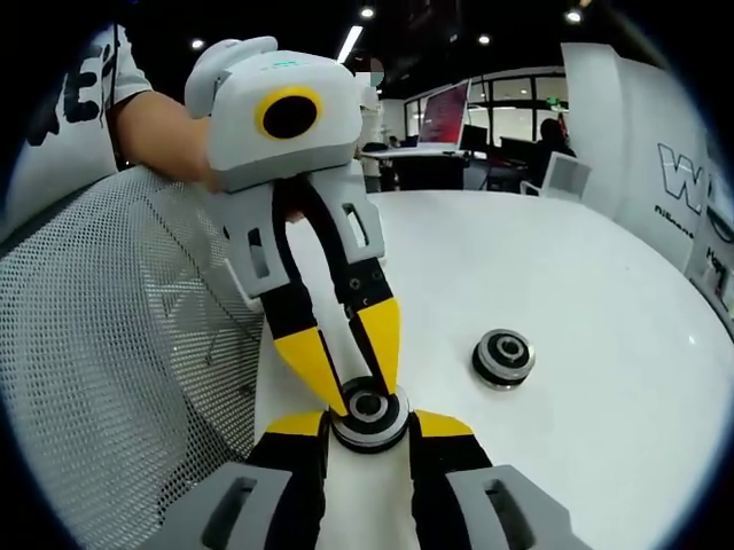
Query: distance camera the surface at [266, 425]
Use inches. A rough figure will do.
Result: about 5 in
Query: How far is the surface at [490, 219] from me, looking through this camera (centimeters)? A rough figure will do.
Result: about 40 cm
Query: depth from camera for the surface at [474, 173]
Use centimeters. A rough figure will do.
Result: about 158 cm
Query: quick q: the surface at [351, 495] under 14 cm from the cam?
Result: yes
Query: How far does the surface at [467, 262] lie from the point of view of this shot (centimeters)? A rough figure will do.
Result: about 26 cm
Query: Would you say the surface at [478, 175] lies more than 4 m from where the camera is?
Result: no
